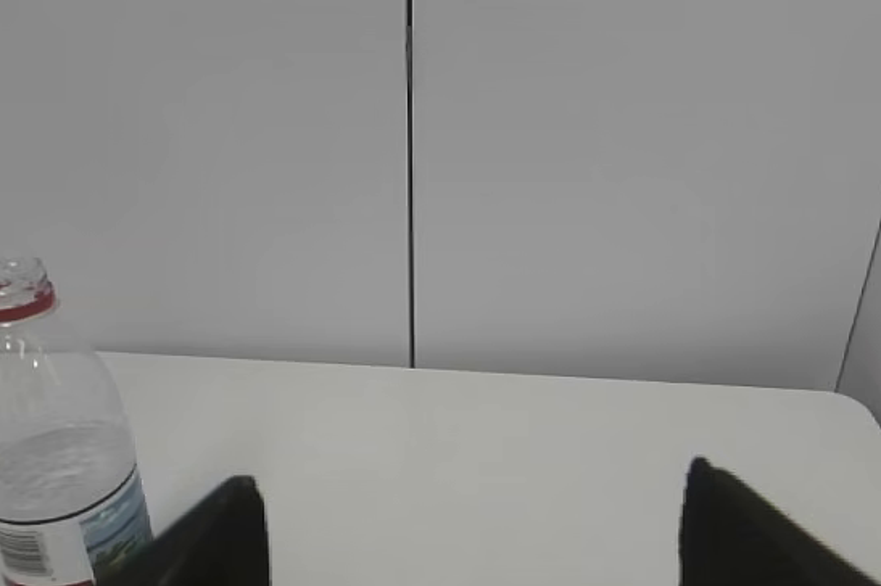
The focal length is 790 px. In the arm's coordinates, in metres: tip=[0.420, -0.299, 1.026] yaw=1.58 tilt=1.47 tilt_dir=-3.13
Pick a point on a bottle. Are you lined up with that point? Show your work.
Bottle: at (42, 453)
Going straight down, the gripper lands: below the image
Error right in the image ≈ -0.170 m
Error up in the image ≈ 0.177 m
Image right, in the arm's axes = (cos(yaw), sin(yaw)) = (cos(1.58), sin(1.58)) = (-0.009, 1.000)
Image up, in the arm's axes = (-sin(yaw), cos(yaw)) = (-1.000, -0.009)
Move = error right × image right + error up × image up = -0.170 × (-0.009, 1.000) + 0.177 × (-1.000, -0.009) = (-0.175, -0.172) m
New position = tip + move = (0.420, -0.299) + (-0.175, -0.172) = (0.245, -0.471) m
Distance to move = √((-0.175)² + (-0.172)²) = 0.245 m
Lined up (within 0.02 m)? 0.245 ≥ 0.02, so no
